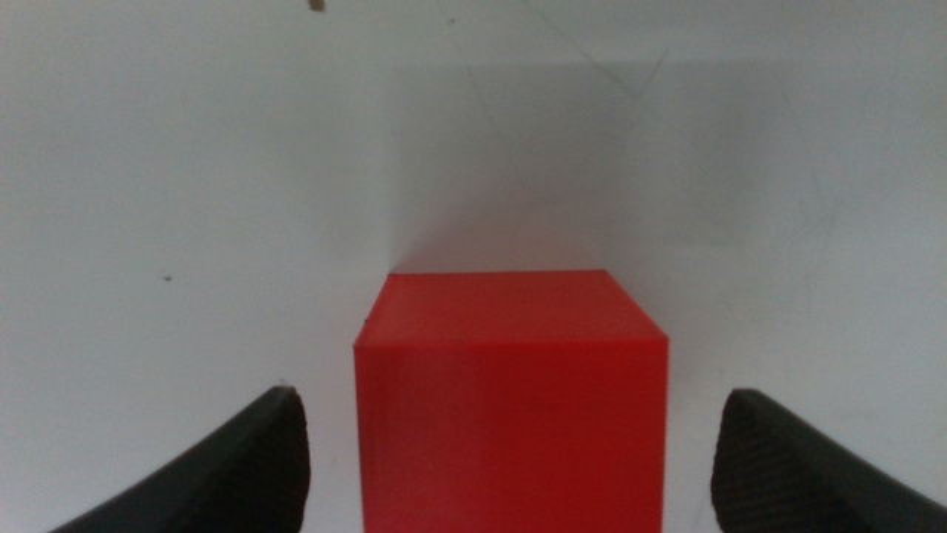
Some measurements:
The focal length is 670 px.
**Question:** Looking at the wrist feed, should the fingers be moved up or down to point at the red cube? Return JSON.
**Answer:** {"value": "up"}

